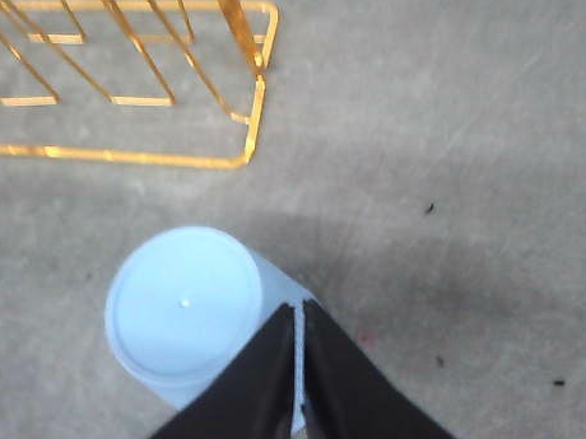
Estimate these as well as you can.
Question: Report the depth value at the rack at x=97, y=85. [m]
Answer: About 0.363 m

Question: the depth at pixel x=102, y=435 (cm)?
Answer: About 29.7 cm

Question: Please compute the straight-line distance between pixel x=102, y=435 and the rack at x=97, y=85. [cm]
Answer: About 20.6 cm

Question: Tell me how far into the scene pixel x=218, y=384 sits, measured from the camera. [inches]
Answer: About 3.2 in

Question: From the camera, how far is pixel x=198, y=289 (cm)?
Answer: About 20.4 cm

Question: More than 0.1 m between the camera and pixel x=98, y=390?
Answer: Yep

